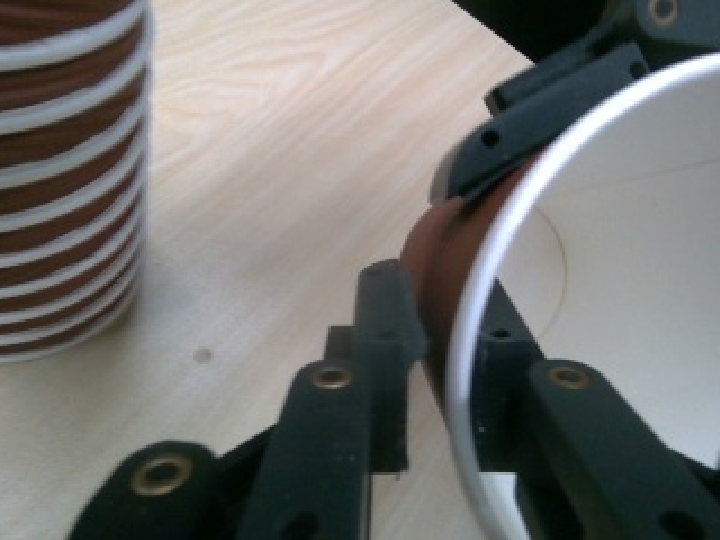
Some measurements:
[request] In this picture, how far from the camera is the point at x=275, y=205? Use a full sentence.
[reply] The range from the camera to the point at x=275, y=205 is 24.0 centimeters.
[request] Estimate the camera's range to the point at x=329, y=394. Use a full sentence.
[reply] The estimated depth of the point at x=329, y=394 from the camera is 6.8 centimeters.
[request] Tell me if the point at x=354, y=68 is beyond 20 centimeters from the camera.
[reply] Yes
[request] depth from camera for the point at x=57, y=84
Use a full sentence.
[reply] Seen from the camera, the point at x=57, y=84 lies at a depth of 9.7 centimeters.
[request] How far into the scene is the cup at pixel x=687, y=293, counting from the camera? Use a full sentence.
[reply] The distance from the camera to the cup at pixel x=687, y=293 is 16.0 centimeters.
